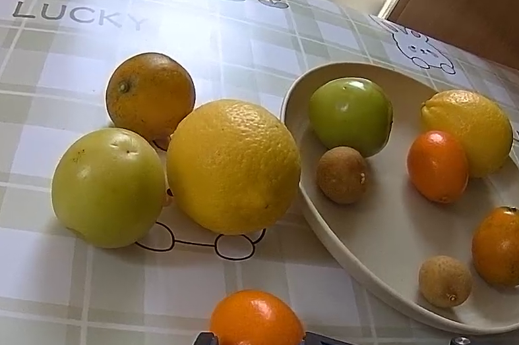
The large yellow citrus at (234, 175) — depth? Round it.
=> Around 0.18 meters.
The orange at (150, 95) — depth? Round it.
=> Around 0.20 meters.
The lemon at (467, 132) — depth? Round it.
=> Around 0.27 meters.
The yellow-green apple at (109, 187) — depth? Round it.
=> Around 0.16 meters.
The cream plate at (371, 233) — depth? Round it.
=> Around 0.24 meters.
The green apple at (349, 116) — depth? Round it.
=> Around 0.24 meters.
